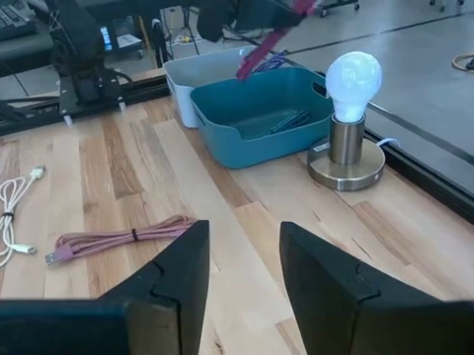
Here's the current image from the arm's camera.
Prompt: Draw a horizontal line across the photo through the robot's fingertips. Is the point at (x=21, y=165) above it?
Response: Yes.

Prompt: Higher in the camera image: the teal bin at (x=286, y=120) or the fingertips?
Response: The teal bin at (x=286, y=120) is higher in the camera image.

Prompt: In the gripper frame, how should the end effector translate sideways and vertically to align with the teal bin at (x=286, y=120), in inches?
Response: Aligning the claw with the teal bin at (x=286, y=120) in the gripper's frame takes 4.0 inches to the right and 1.5 inches down.

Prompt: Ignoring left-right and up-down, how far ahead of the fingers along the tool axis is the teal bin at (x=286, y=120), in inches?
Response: The teal bin at (x=286, y=120): 16.3 inches.

